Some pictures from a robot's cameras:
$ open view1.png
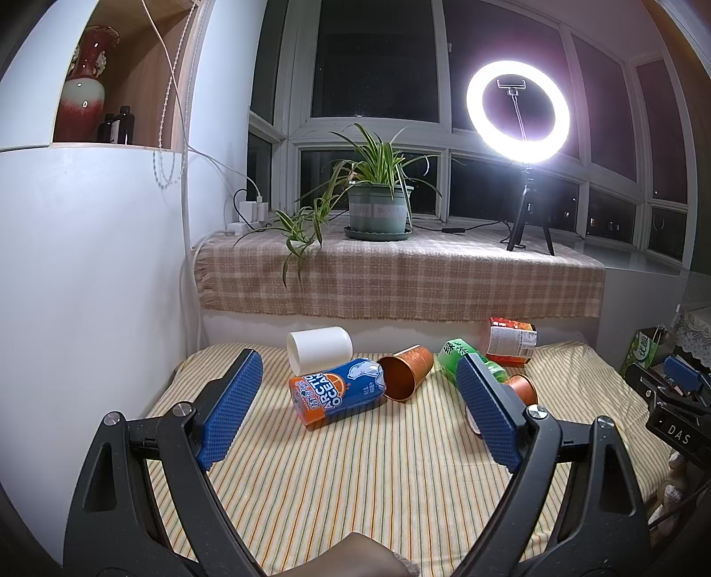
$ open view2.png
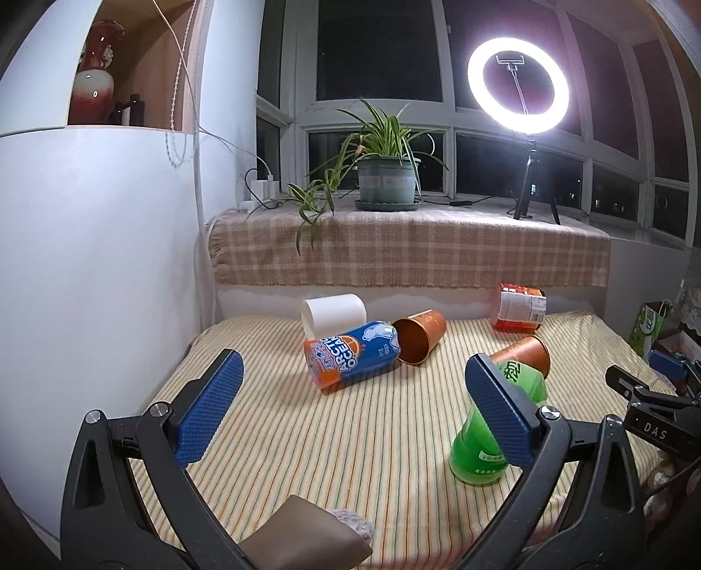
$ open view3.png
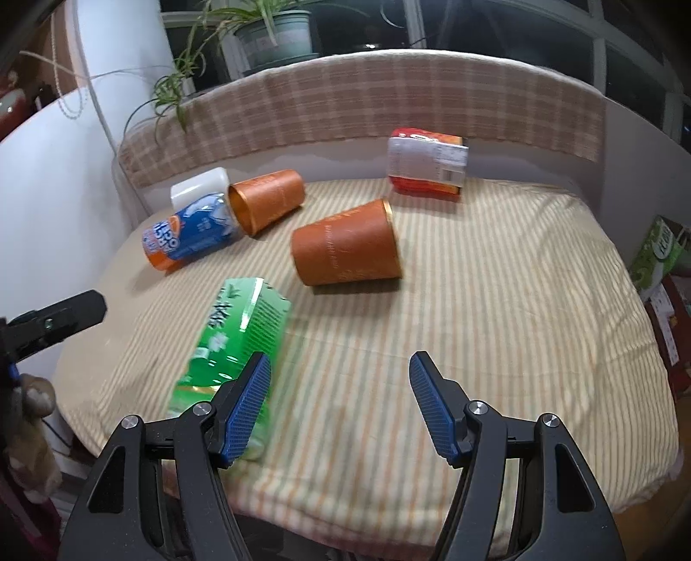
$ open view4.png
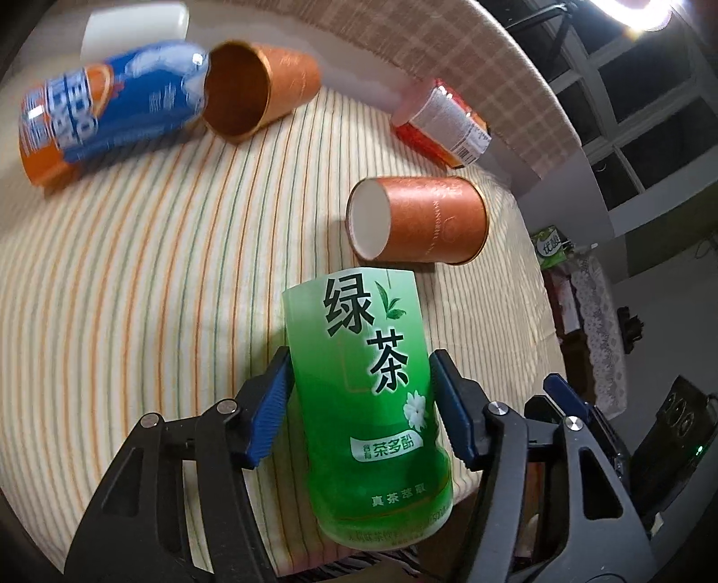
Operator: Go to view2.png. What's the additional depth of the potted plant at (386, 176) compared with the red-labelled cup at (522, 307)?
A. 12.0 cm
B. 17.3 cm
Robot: A
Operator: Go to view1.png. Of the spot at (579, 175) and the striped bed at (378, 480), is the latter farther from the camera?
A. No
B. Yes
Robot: A
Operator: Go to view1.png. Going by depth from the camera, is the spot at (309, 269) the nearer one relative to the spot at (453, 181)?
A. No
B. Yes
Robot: B
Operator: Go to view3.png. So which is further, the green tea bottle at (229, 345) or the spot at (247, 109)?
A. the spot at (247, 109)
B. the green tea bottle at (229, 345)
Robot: A
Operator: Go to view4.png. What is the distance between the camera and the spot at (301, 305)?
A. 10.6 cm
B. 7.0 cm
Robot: A
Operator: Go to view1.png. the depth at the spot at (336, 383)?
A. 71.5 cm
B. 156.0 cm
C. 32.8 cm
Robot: C
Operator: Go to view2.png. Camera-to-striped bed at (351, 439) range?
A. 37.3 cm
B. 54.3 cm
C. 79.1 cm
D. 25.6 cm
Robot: D
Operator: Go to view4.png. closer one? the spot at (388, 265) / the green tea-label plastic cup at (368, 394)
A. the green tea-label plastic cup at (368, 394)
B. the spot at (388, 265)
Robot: A
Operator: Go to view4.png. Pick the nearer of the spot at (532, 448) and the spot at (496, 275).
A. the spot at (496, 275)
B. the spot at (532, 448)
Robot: B
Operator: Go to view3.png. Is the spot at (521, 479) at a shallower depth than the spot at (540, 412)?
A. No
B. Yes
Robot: B
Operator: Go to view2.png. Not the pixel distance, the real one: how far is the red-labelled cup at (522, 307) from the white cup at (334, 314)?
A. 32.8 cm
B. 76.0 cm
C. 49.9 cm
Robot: A
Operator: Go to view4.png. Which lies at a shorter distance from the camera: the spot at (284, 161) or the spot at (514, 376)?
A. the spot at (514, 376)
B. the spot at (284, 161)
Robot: B
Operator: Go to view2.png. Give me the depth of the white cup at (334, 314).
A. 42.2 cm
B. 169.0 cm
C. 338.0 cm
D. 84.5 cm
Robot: A
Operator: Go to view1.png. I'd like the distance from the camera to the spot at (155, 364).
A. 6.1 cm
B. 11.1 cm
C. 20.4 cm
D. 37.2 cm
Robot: D
